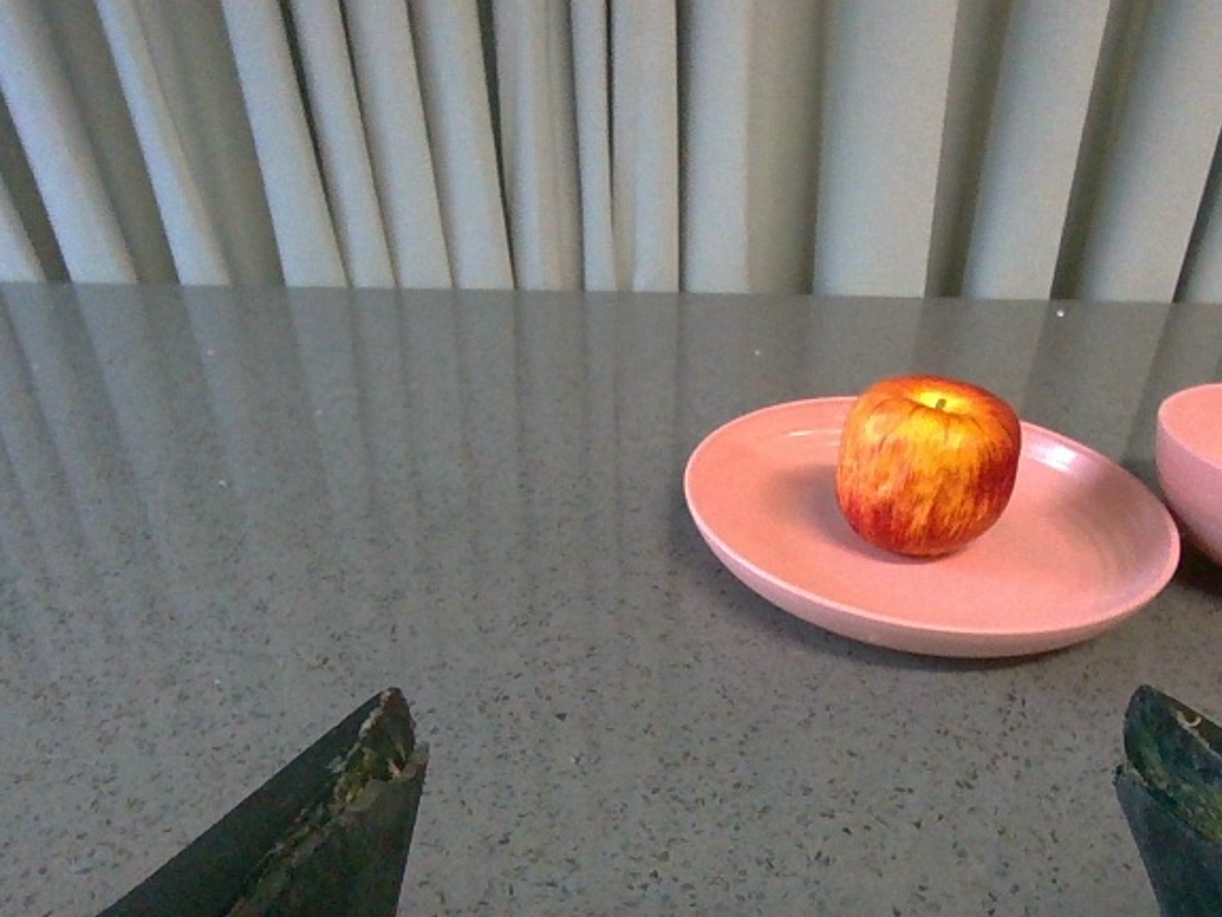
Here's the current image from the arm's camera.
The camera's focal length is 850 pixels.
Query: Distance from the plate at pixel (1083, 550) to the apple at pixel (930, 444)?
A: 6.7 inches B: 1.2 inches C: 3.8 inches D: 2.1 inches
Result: C: 3.8 inches
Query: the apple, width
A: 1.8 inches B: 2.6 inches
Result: B: 2.6 inches
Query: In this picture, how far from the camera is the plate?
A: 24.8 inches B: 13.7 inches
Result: B: 13.7 inches
